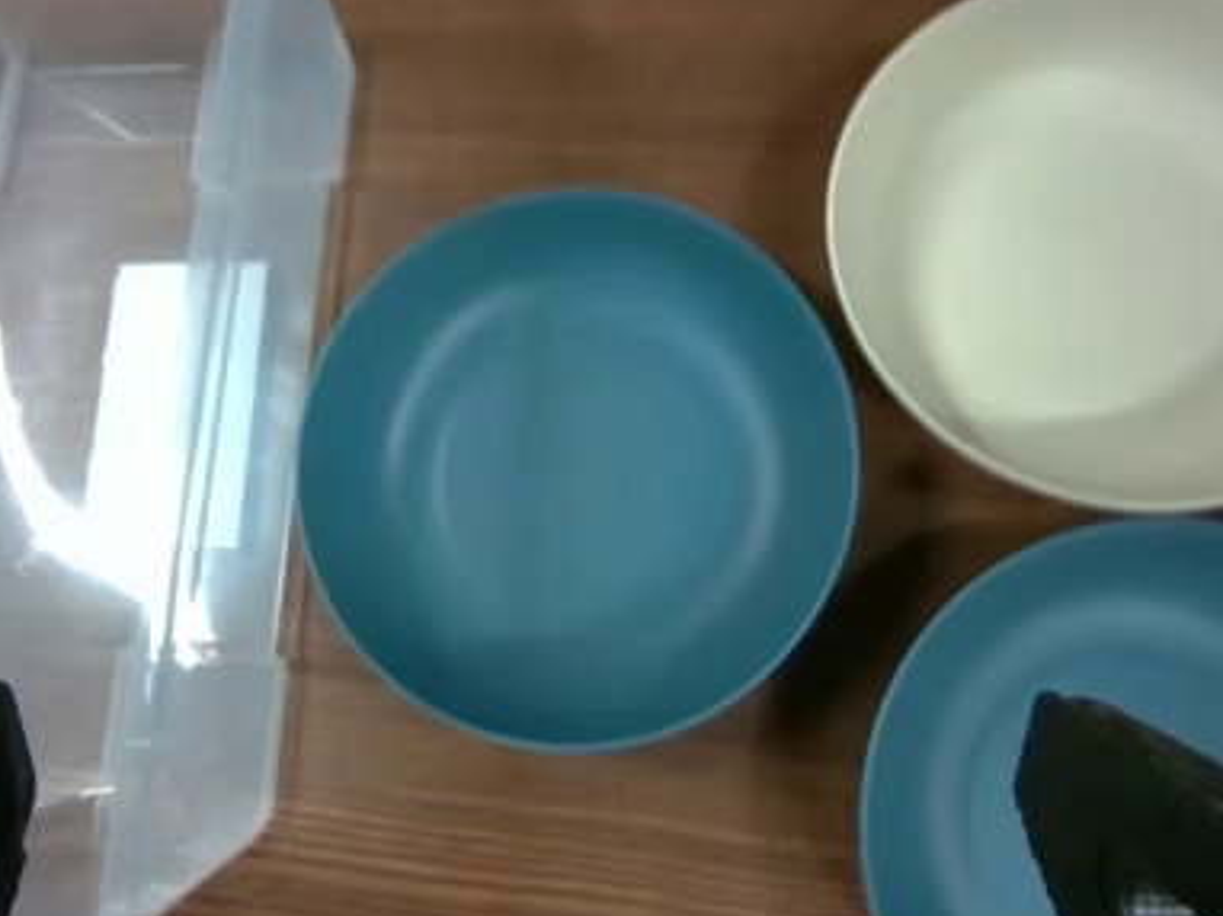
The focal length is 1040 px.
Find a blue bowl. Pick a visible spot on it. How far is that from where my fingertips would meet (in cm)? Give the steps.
Where the fingertips would meet: pixel (549, 737), depth ≈ 9.5 cm
Blue bowl: pixel (577, 459), depth ≈ 41.5 cm
Ahead = object depth - fingertip depth = 41.5 - 9.5 = 32.0 cm
Right of the fingertips ≈ 1.1 cm
Down from the fingertips ≈ 0.7 cm
Total distance = sqrt(ahead^2 + right^2 + down^2) = sqrt(32.0^2 + 1.1^2 + 0.7^2) = 32.0 cm
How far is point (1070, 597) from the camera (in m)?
0.362
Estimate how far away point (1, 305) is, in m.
0.469
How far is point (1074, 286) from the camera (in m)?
0.407
